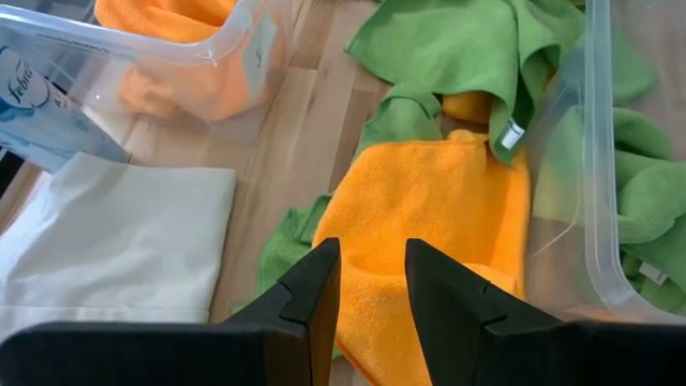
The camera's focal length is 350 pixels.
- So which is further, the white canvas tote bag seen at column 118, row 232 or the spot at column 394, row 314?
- The white canvas tote bag seen at column 118, row 232, it's more distant.
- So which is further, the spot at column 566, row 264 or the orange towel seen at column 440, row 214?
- The orange towel seen at column 440, row 214, it's more distant.
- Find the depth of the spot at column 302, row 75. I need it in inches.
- It's 15.8 in away.
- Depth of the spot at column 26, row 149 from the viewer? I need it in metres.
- It's about 0.264 m away.
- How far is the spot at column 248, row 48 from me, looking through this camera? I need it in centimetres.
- That's 27.6 cm.
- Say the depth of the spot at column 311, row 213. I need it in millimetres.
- Approximately 317 mm.
